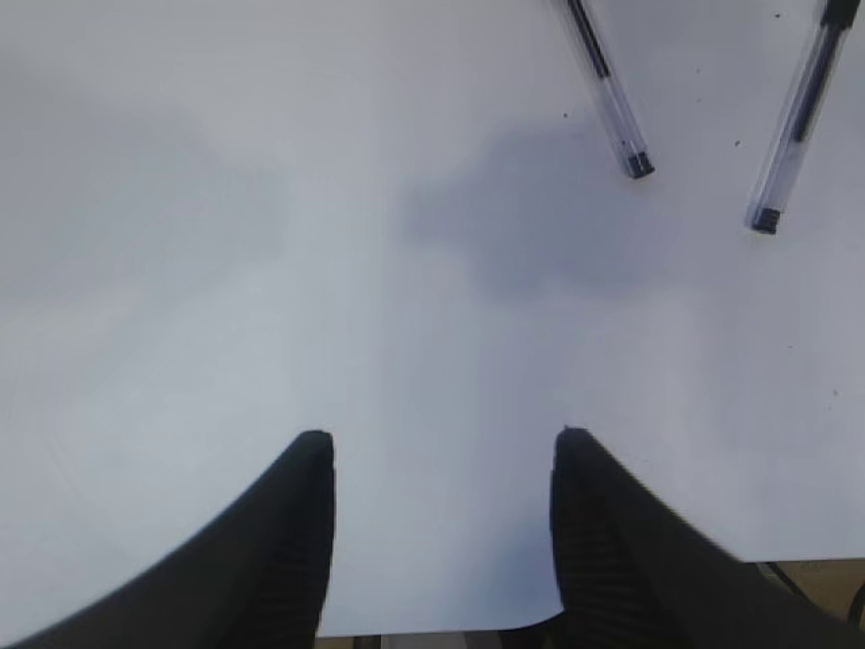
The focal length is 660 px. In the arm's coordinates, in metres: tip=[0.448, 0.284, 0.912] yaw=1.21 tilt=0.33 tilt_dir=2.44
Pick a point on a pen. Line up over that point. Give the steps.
Pen: at (830, 34)
Spot straight below the gripper: (399, 362)
Gap right in the image ≈ 0.166 m
Gap up in the image ≈ 0.129 m
Image right, in the arm's axes = (cos(yaw), sin(yaw)) = (cos(1.21), sin(1.21)) = (0.353, 0.936)
Image up, in the arm's axes = (-sin(yaw), cos(yaw)) = (-0.936, 0.353)
Move = gap right · image right + gap up · image up = 0.166 · (0.353, 0.936) + 0.129 · (-0.936, 0.353) = (-0.062, 0.201) m
New position = tip + move = (0.448, 0.284) + (-0.062, 0.201) = (0.386, 0.485) m
Length of the move = √((-0.062)² + 0.201²) = 0.210 m
Already lined up (within 0.02 m)? 0.210 ≥ 0.02, so no
